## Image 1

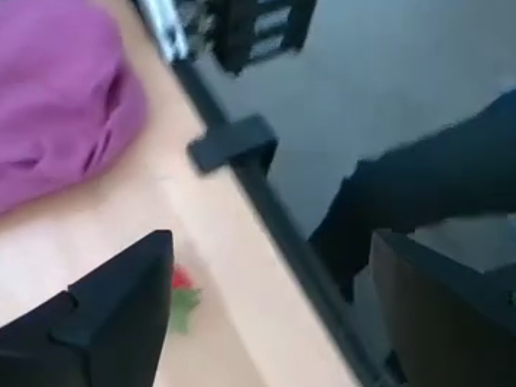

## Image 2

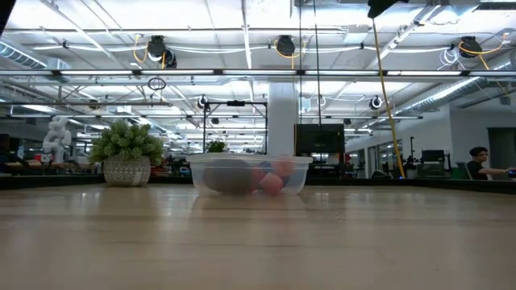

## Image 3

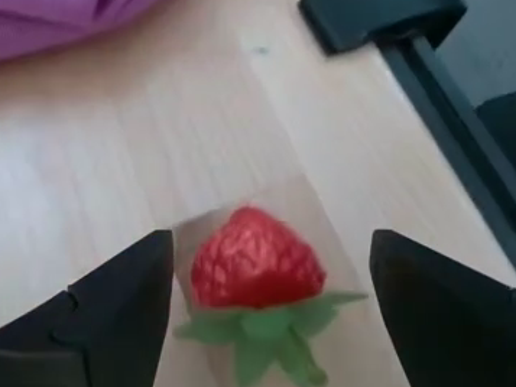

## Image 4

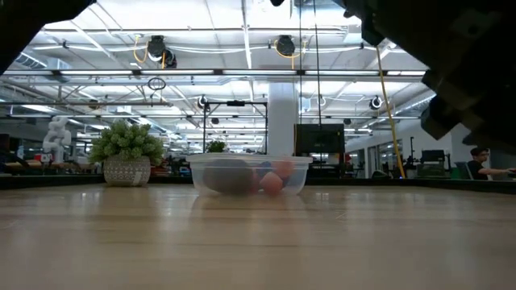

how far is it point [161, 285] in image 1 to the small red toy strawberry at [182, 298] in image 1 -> 18.4 cm
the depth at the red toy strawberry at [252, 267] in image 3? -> 10.7 cm
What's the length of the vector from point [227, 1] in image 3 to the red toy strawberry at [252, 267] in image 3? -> 10.9 cm
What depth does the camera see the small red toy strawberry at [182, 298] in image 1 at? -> 26.9 cm
